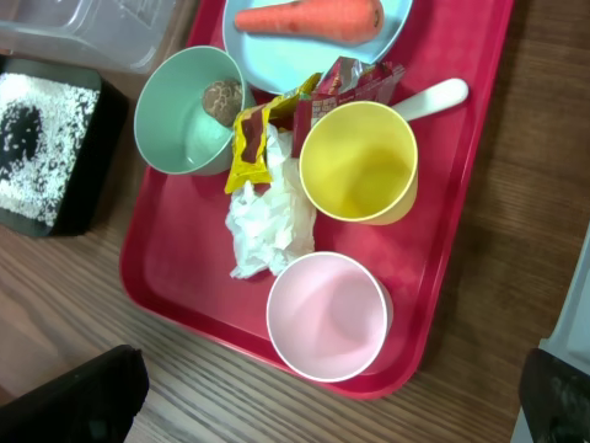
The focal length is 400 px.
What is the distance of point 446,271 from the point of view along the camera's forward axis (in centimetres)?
29.3

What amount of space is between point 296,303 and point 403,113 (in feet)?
0.565

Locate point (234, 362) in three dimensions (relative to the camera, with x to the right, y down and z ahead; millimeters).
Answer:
(-52, 123, 355)

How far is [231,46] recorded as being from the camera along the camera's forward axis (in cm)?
39.3

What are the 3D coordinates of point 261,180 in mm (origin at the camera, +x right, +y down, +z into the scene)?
(-24, -30, 297)

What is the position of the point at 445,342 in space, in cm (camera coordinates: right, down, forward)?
(11.1, 8.9, 28.5)

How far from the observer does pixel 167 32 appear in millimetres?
454

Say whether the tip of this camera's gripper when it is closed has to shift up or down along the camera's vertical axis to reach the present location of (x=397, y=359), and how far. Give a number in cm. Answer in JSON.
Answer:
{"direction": "down", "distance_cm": 6.9}

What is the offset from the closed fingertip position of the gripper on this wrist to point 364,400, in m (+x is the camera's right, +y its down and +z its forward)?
(0.046, 0.103, 0.208)

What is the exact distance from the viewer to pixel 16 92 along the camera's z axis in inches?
21.23

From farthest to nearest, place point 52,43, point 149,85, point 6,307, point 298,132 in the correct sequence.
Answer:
point 6,307, point 52,43, point 149,85, point 298,132

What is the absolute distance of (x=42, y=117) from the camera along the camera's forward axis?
1.677 feet

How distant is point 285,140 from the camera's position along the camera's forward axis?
0.943ft

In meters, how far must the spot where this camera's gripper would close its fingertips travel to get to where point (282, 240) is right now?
0.209

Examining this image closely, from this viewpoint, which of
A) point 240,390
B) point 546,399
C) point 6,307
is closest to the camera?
point 546,399

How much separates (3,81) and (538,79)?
24.80 inches

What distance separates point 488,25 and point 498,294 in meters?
0.213

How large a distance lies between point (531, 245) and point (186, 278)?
11.71 inches

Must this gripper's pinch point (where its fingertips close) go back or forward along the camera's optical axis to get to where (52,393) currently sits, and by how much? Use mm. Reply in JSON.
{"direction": "back", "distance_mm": 23}

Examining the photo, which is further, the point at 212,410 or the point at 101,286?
the point at 101,286

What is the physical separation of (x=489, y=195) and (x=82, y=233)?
0.410 meters

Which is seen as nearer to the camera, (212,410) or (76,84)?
(212,410)

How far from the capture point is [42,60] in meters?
0.539

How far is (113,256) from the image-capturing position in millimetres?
432

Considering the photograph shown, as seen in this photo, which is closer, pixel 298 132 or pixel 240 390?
pixel 298 132

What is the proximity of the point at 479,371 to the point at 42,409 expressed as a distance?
27.9cm

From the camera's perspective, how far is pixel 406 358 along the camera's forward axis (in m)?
0.286
